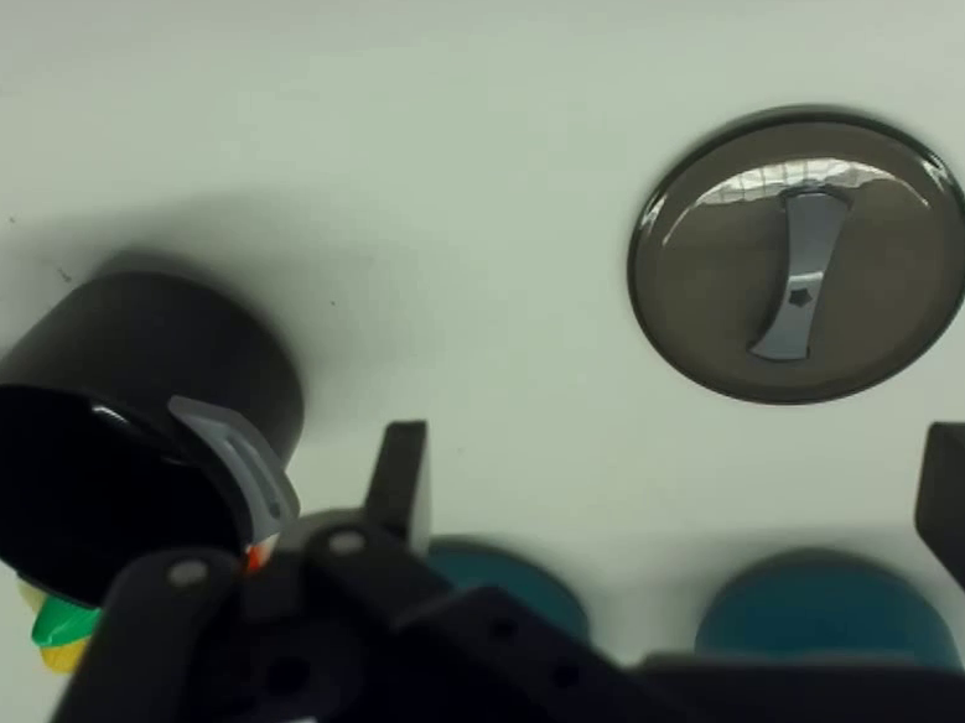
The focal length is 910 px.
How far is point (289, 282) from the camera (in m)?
0.353
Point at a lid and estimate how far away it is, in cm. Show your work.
Location: (804, 225)
Opposite edges: (655, 346), (947, 168)
Apparent size = sqrt((947 - 655)**2 + (346 - 168)**2) = 342 px
Physical size ~ 11.3 cm
Distance = focal length * physical size / apparent size = 910 * 11.3 / 342 = 30.1 cm
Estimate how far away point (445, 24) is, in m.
0.289
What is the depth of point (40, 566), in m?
0.348
